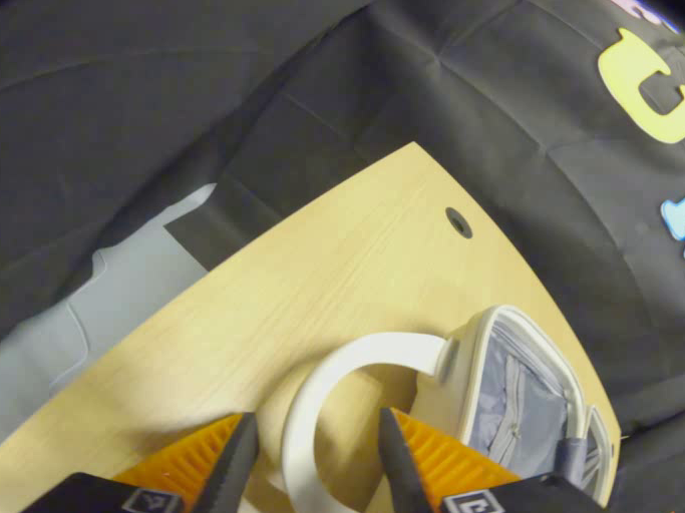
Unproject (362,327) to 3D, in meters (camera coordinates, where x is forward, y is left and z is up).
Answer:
(0.246, -0.016, -0.063)

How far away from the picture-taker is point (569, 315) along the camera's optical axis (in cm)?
78.2

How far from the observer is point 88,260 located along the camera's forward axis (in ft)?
2.410

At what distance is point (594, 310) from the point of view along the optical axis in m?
0.728

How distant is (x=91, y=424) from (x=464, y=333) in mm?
242

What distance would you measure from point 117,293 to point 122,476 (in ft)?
3.135

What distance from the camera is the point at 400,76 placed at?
721 mm

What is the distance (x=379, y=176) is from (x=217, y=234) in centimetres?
93.0

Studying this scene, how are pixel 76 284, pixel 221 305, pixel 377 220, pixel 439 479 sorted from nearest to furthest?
pixel 439 479
pixel 221 305
pixel 377 220
pixel 76 284

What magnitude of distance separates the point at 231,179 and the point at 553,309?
1.164m

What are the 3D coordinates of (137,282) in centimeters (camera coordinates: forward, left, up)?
(86.0, 64.1, -7.8)

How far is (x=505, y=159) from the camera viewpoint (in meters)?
0.703

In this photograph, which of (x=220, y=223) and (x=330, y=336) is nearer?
(x=330, y=336)

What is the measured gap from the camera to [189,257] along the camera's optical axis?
3.393 ft

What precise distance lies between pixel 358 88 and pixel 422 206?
22.68 inches

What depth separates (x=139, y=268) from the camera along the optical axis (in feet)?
2.913

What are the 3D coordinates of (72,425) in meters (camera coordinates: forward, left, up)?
(0.095, 0.135, -0.092)

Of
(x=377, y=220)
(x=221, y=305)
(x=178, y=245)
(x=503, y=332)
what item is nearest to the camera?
(x=221, y=305)

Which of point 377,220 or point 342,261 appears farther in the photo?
point 377,220

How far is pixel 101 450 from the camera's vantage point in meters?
0.096

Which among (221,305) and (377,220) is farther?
(377,220)

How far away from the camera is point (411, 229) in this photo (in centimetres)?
38.2

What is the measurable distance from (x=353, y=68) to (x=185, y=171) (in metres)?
0.606
